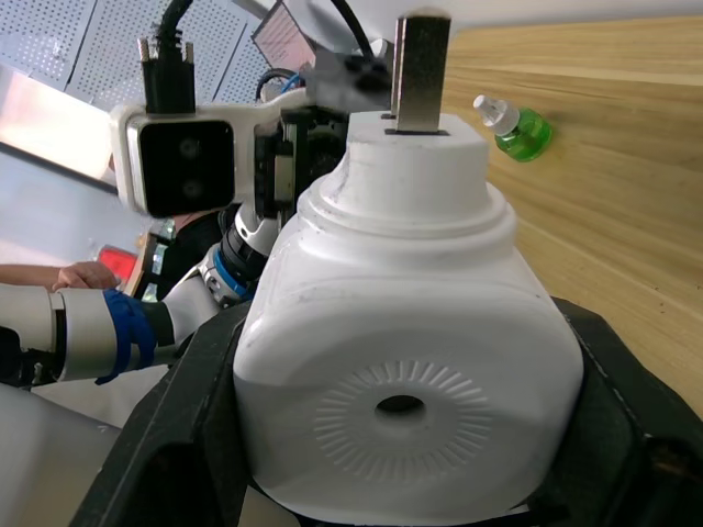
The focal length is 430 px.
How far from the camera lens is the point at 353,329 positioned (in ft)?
0.202

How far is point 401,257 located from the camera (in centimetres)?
6.3

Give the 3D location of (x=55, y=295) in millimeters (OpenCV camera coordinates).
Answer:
(-216, 24, 306)

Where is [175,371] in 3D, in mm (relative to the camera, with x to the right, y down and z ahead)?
(-29, 18, 68)

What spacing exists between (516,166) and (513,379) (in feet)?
1.289

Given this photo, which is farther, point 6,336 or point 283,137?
point 6,336

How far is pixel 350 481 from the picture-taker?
78mm

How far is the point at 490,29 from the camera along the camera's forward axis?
533 millimetres

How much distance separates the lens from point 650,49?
1.115 ft

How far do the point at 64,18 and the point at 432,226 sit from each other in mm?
1371

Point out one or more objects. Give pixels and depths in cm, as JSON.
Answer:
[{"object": "bench", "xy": [614, 175], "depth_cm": 33.1}]

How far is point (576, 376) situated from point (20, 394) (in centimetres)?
29.3

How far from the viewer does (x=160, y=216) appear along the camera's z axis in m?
0.185

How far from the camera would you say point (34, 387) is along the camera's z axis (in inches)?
11.52

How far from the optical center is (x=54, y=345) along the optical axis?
0.286 metres

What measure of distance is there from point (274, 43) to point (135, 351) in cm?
90.5

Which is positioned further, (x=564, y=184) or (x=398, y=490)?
(x=564, y=184)

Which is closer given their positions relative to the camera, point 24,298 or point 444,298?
point 444,298
